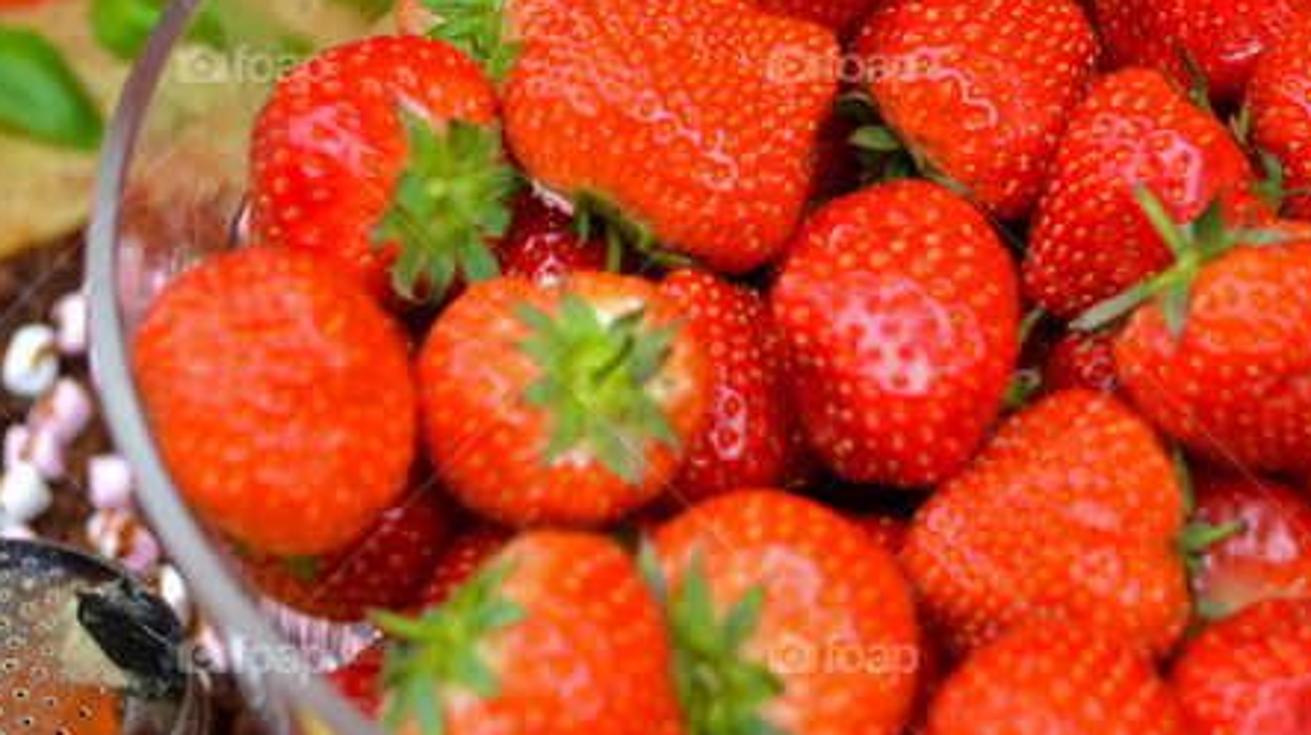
How far is the red strawberry seen at (674, 116) from me, looking through this camera? I need it in cm.

about 45.0 centimeters

Along the viewing direction, how far away is the spot at (1274, 267)? I need it in cm.

about 44.0 centimeters

What's the camera depth reading for the spot at (654, 172)? I need it in cm.

about 45.2 centimeters

What's the distance between the spot at (580, 420) and the red strawberry seen at (674, 116)? I need it in cm.

about 5.3 centimeters

Less than 100 centimeters between the lens and the spot at (580, 420)?

yes

depth from camera for the spot at (739, 644)
I need it in cm.

about 40.8 centimeters

